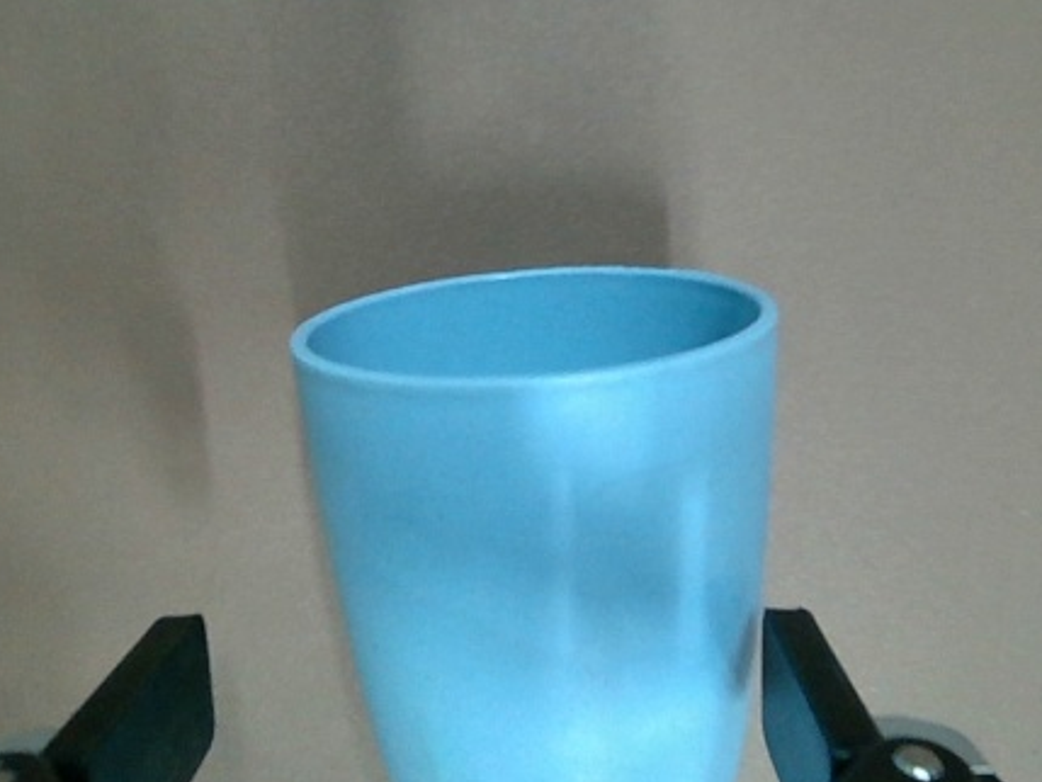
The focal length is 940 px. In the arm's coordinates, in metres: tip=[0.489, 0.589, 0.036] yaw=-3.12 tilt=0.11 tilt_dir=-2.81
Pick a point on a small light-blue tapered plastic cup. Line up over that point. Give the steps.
Small light-blue tapered plastic cup: at (540, 440)
Where the gripper would land: (488, 630)
Gap right in the picture ≈ 0.006 m
Gap up in the picture ≈ 0.043 m
Picture right, in the arm's axes = (cos(yaw), sin(yaw)) = (cos(-3.12), sin(-3.12)) = (-1.000, -0.022)
Picture up, in the arm's axes = (-sin(yaw), cos(yaw)) = (0.022, -1.000)
Move = gap right × picture right + gap up × picture up = 0.006 × (-1.000, -0.022) + 0.043 × (0.022, -1.000) = (-0.005, -0.043) m
Target = tip + move = (0.489, 0.589) + (-0.005, -0.043) = (0.484, 0.546) m
Distance to move = √((-0.005)² + (-0.043)²) = 0.043 m
Lined up before the move (within 0.02 m)? 0.043 ≥ 0.02, so no
